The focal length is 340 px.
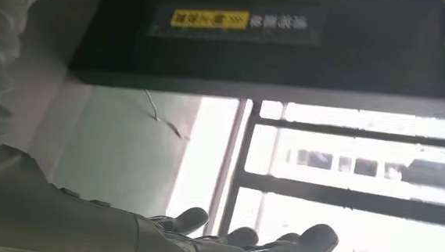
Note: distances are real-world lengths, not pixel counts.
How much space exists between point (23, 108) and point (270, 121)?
1.82 metres

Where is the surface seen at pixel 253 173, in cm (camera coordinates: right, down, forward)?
(19.1, 28.5, 199.7)

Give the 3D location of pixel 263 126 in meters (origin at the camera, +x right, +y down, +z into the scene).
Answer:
(0.264, 0.005, 2.109)

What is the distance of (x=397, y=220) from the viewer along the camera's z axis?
1644 mm

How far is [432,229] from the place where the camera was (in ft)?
5.16

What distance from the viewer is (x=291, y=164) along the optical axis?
1967 mm

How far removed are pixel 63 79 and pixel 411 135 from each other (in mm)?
1916

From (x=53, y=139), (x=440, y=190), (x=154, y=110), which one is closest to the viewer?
(x=53, y=139)

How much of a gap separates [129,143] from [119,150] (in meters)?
0.02

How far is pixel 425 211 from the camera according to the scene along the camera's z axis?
162.1cm

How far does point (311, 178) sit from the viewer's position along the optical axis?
1.89 m

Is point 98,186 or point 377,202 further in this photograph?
point 377,202

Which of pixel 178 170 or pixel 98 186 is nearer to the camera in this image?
pixel 98 186

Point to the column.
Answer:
(291, 36)

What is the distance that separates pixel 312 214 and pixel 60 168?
63.88 inches

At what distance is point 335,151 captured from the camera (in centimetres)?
192.6

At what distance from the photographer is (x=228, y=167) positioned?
6.416 feet

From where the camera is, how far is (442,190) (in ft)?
5.38
